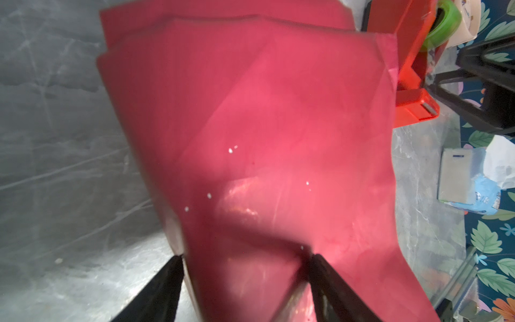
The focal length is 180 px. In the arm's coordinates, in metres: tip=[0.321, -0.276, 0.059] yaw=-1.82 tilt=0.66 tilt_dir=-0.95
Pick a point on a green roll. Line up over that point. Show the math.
Green roll: pixel (448, 20)
Where the gripper would land: (247, 266)
Error right in the picture ≈ 0.233 m
Error up in the picture ≈ 0.191 m
Picture right, in the arm's axes = (cos(yaw), sin(yaw)) = (cos(-1.82), sin(-1.82)) = (-0.247, -0.969)
Picture up, in the arm's axes = (-sin(yaw), cos(yaw)) = (0.969, -0.247)
Move = error right · picture right + error up · picture up = 0.233 · (-0.247, -0.969) + 0.191 · (0.969, -0.247) = (0.128, -0.273) m
New position = tip + move = (0.321, -0.276) + (0.128, -0.273) = (0.449, -0.549) m
Length of the move = √(0.128² + (-0.273)²) = 0.302 m
Lined up already (within 0.02 m)? 0.302 ≥ 0.02, so no
